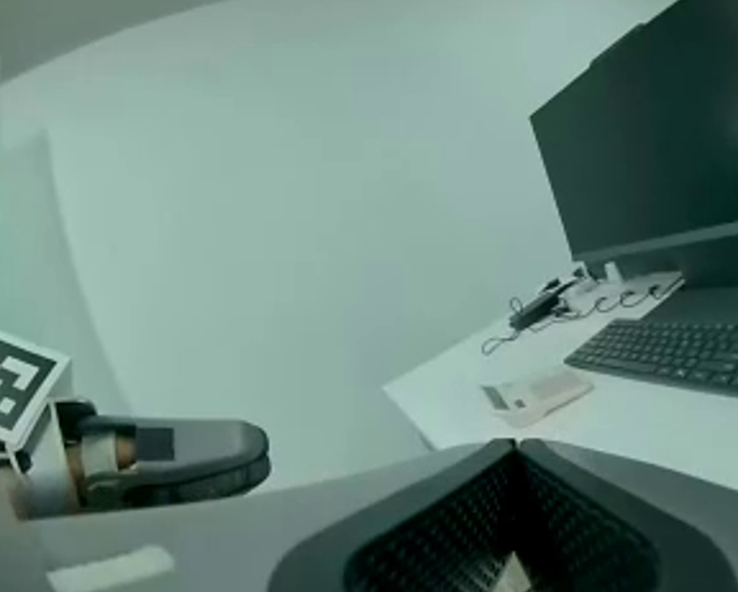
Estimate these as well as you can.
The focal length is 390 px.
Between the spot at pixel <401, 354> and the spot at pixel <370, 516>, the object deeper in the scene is the spot at pixel <401, 354>.
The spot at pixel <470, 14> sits 1.806 m from the camera.
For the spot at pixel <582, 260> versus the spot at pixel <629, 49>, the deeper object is the spot at pixel <582, 260>.
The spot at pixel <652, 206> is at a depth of 0.437 m.
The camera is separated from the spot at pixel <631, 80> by 0.397 m.
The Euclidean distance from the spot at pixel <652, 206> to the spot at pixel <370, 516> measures 0.562 m.
